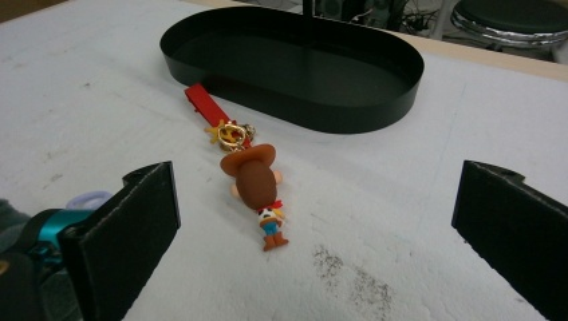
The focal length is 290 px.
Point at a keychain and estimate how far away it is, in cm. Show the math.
Position in the image: (247, 161)
Opposite edges: (224, 171), (273, 149)
Size in pixels = √((273 − 224)² + (171 − 149)²) = 54 px
True size ≈ 3.8 cm
Distance = focal length × true size ÷ size in pixels = 290 × 3.8 ÷ 54 = 20.4 cm
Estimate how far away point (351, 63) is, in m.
0.331
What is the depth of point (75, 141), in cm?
26.1
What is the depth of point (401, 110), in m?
0.253
